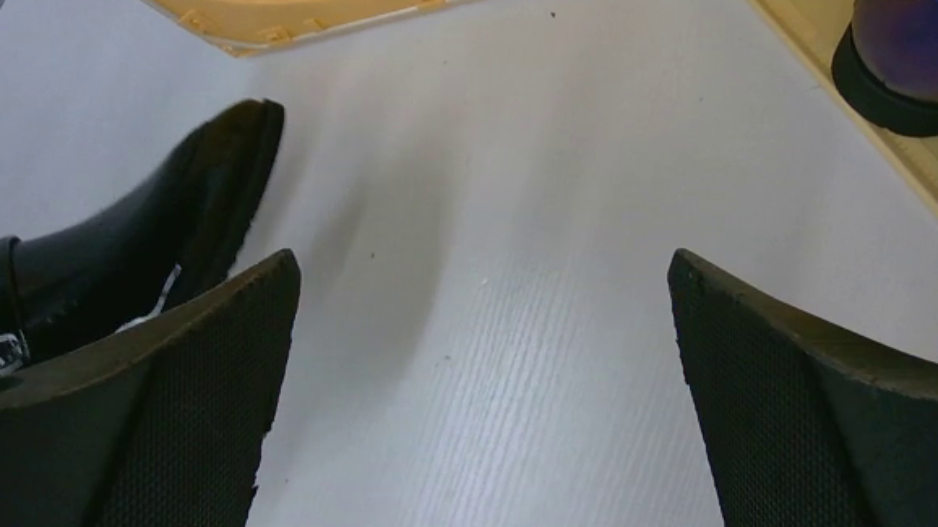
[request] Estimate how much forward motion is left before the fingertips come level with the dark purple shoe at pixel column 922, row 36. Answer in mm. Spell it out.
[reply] one hundred twenty-four millimetres
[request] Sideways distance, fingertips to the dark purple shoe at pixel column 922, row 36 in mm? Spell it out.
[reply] right one hundred seventy-seven millimetres
